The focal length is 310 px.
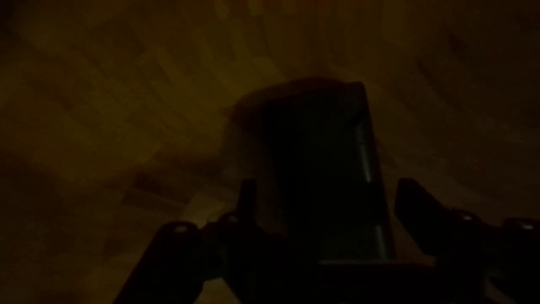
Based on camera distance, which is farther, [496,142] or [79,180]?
[496,142]

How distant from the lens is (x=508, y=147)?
0.546 ft

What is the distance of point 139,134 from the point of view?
5.50 inches

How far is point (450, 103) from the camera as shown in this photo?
17.2 cm

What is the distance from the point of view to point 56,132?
104 millimetres

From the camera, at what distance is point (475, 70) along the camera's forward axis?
0.15 metres

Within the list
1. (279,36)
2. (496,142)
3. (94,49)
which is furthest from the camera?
(496,142)

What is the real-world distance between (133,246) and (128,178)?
1.45 inches

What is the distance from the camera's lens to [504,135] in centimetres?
16.5

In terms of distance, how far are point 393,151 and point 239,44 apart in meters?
0.12

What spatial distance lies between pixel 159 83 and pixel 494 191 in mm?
191

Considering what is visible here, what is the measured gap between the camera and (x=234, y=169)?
7.35 inches

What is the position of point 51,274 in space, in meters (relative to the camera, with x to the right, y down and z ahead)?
(-0.086, 0.047, 0.120)

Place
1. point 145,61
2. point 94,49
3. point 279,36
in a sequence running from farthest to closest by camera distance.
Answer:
point 279,36 > point 145,61 > point 94,49

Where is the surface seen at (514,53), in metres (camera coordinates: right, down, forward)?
(0.108, -0.044, 0.138)

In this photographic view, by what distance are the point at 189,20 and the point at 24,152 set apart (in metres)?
0.07

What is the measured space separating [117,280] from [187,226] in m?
0.07

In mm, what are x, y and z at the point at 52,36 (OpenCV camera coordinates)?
(-58, -31, 82)

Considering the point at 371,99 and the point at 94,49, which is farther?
the point at 371,99

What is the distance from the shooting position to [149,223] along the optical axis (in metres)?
0.16

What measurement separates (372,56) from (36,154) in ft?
0.50

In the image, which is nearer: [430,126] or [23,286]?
[23,286]

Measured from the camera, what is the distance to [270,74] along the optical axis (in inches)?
6.46
